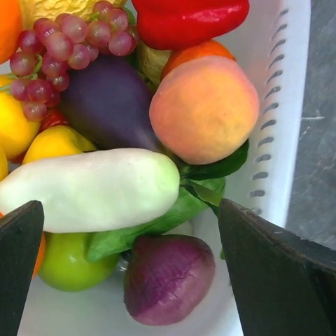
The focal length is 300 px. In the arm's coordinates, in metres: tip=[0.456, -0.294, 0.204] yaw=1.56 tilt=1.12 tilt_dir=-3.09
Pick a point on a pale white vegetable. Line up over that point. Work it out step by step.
Pale white vegetable: pixel (91, 189)
Spot straight below the gripper: (139, 215)
Gap right in the image ≈ -0.031 m
Gap up in the image ≈ 0.017 m
Image right, in the arm's axes = (cos(yaw), sin(yaw)) = (cos(1.56), sin(1.56)) = (0.011, 1.000)
Image up, in the arm's axes = (-sin(yaw), cos(yaw)) = (-1.000, 0.011)
Move = gap right × image right + gap up × image up = -0.031 × (0.011, 1.000) + 0.017 × (-1.000, 0.011) = (-0.017, -0.031) m
Goal = tip + move = (0.456, -0.294) + (-0.017, -0.031) = (0.439, -0.325) m
Length of the move = √((-0.017)² + (-0.031)²) = 0.035 m
Lined up to begin with (within 0.02 m)? 0.035 ≥ 0.02, so no
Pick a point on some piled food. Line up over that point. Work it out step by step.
Piled food: pixel (203, 105)
Spot straight below the gripper: (139, 215)
Gap right in the image ≈ 0.042 m
Gap up in the image ≈ 0.066 m
Image right, in the arm's axes = (cos(yaw), sin(yaw)) = (cos(1.56), sin(1.56)) = (0.011, 1.000)
Image up, in the arm's axes = (-sin(yaw), cos(yaw)) = (-1.000, 0.011)
Move = gap right × image right + gap up × image up = 0.042 × (0.011, 1.000) + 0.066 × (-1.000, 0.011) = (-0.066, 0.043) m
Goal = tip + move = (0.456, -0.294) + (-0.066, 0.043) = (0.390, -0.251) m
Length of the move = √((-0.066)² + 0.043²) = 0.079 m
Lined up to begin with (within 0.02 m)? 0.079 ≥ 0.02, so no
